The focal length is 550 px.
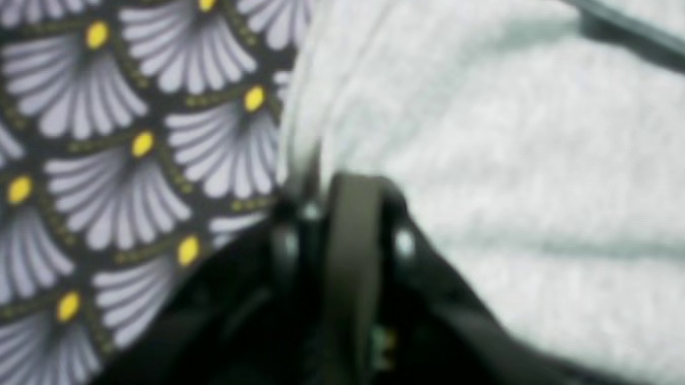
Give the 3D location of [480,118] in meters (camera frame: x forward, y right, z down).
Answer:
(0.128, 0.031, -0.017)

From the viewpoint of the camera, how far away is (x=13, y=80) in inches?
4.95

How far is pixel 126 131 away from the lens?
0.415 feet

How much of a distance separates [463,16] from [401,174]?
0.042 m

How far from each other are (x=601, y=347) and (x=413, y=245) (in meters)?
0.050

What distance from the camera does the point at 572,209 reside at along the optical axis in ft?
0.400

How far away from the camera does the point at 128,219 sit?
0.121 meters

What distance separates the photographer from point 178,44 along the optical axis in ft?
0.437

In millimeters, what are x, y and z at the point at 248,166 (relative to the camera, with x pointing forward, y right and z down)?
(128, -22, -6)

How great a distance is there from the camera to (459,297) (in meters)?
0.086

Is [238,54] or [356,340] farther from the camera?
[238,54]

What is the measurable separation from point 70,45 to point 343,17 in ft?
0.208

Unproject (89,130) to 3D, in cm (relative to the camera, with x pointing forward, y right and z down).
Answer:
(12.5, -5.7, -1.4)

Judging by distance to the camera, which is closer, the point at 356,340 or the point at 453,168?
the point at 356,340

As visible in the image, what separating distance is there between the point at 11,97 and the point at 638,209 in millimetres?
143

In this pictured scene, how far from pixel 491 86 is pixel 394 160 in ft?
0.101

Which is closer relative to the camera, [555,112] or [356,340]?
[356,340]

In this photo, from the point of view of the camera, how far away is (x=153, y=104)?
0.423 ft

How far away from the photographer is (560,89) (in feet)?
0.438

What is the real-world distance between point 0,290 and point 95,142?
0.038 m

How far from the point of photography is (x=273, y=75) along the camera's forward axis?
134 millimetres
